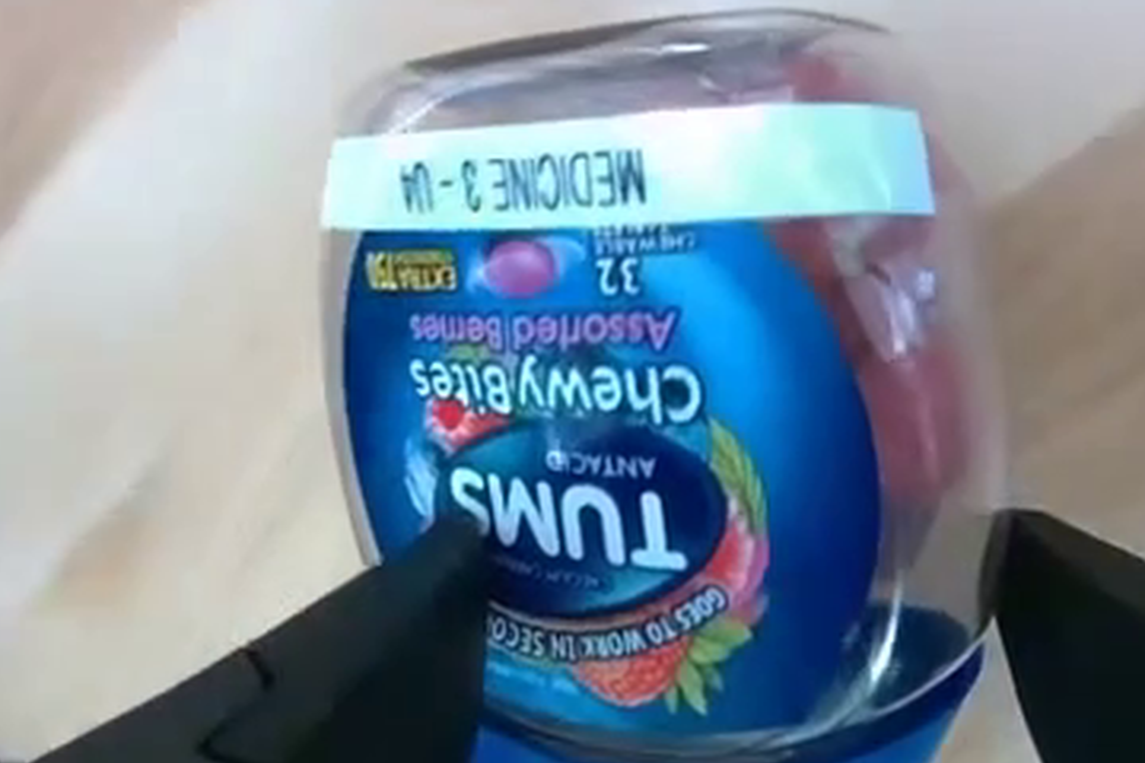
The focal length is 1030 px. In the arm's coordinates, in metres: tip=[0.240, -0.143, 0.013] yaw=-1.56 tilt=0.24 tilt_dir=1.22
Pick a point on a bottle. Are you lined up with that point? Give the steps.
Bottle: at (659, 373)
Spot straight below the gripper: (741, 564)
Gap right in the image ≈ -0.006 m
Gap up in the image ≈ 0.024 m
Image right, in the arm's axes = (cos(yaw), sin(yaw)) = (cos(-1.56), sin(-1.56)) = (0.011, -1.000)
Image up, in the arm's axes = (-sin(yaw), cos(yaw)) = (1.000, 0.011)
Move = gap right · image right + gap up · image up = -0.006 · (0.011, -1.000) + 0.024 · (1.000, 0.011) = (0.024, 0.006) m
Target = tip + move = (0.240, -0.143) + (0.024, 0.006) = (0.264, -0.137) m
Length of the move = √(0.024² + 0.006²) = 0.025 m
Lined up (within 0.02 m)? 0.025 ≥ 0.02, so no
